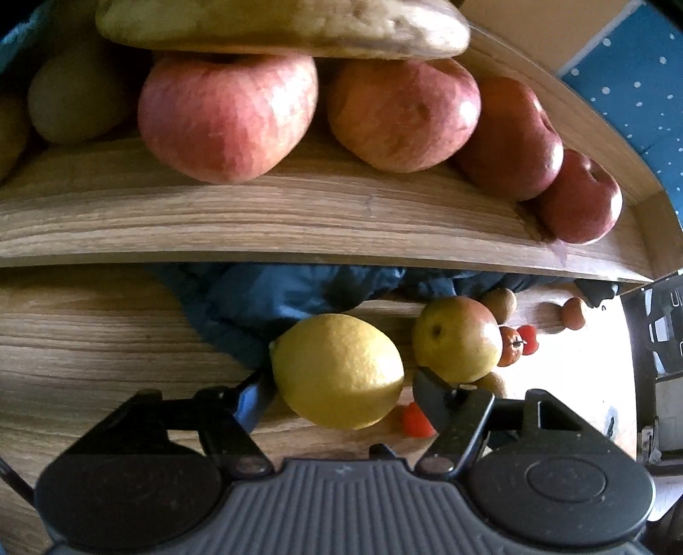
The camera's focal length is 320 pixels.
Is point [141, 266] set back farther from the camera than point [240, 83]? Write 1 for yes and 0 for no.
1
Distance from camera: which is greater, point [229, 109] or point [284, 213]?
point [284, 213]
How far would I have to move to get from point [293, 334] to point [229, 109] in a straight line?
9 centimetres
Give an estimate of the distance between point [184, 267] and point [196, 444].
9 centimetres
Is point [196, 444] out past 30 centimetres from the camera? Write 1 for yes and 0 for no.
0
Can you tell how far point [293, 334] is from the camera?
14 centimetres
Work out how far point [184, 267] is from the camera's viewpoint.
14 centimetres
